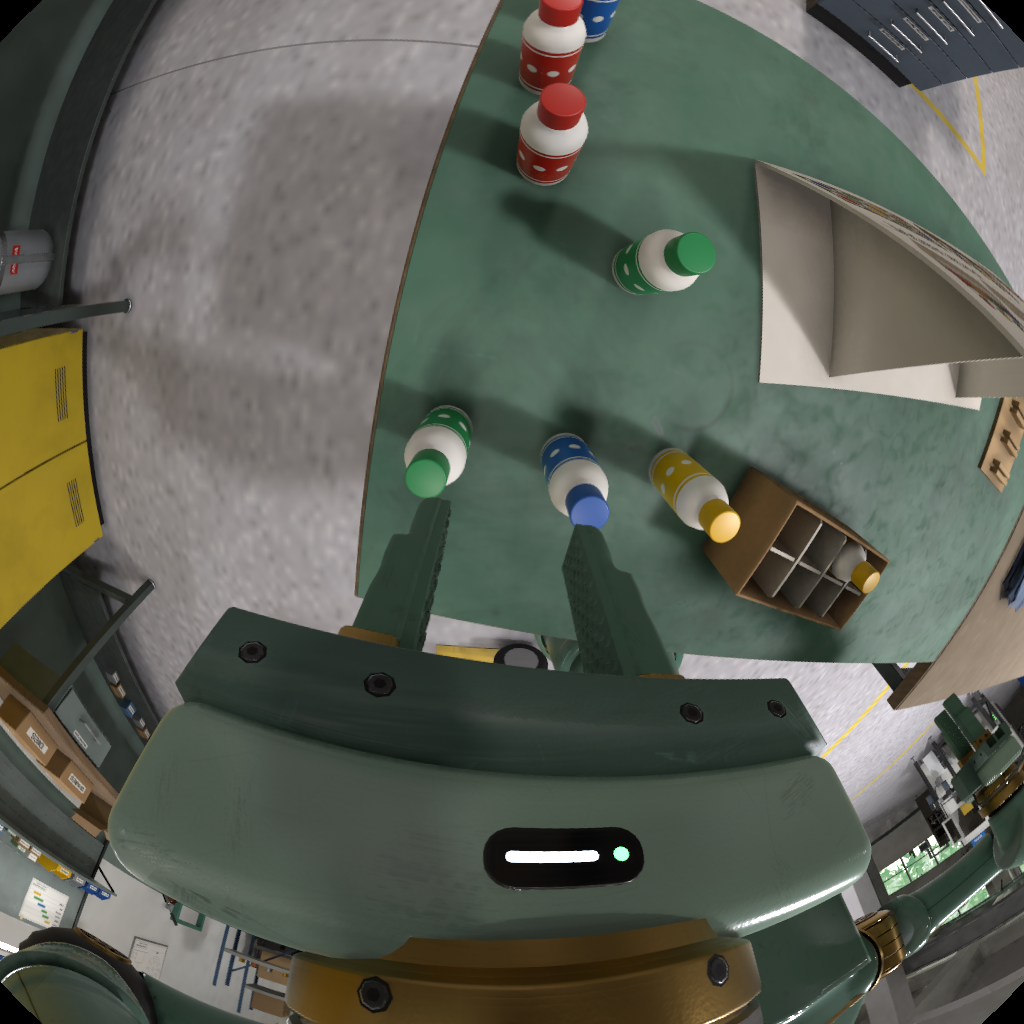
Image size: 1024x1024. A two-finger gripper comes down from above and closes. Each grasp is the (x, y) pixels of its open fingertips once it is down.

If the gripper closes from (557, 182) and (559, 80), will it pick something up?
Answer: Yes

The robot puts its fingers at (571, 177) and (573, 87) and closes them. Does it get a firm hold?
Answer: Yes

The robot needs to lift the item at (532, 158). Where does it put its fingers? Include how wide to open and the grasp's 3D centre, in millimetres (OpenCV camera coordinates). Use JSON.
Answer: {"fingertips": [[515, 78], [593, 178]], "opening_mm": 80, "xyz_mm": [23, -212, 159]}

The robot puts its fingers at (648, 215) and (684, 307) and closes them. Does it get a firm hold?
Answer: Yes

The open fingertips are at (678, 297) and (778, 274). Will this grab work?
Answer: No

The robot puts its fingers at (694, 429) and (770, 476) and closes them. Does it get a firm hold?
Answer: No

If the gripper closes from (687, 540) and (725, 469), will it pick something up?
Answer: Yes

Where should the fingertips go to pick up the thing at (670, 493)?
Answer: [[677, 535], [729, 471]]

